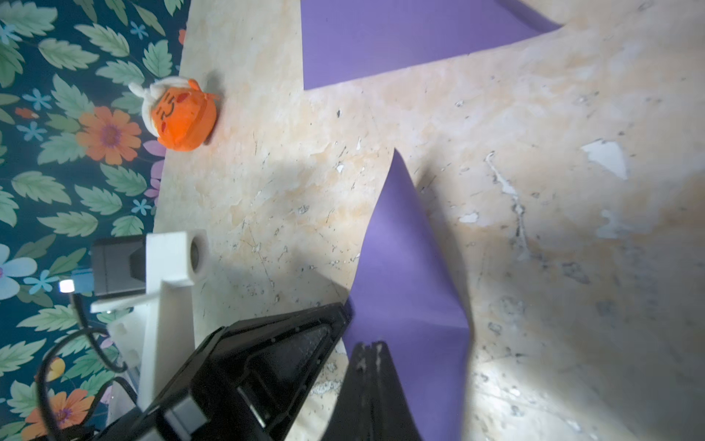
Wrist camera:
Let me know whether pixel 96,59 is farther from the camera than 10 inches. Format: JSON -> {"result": true}
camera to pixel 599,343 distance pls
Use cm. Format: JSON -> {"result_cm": 10.5}
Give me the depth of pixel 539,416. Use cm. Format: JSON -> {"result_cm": 11.4}
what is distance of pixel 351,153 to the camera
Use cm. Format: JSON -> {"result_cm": 19.9}
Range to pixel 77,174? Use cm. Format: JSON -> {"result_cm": 47.6}
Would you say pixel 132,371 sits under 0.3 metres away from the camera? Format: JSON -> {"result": true}
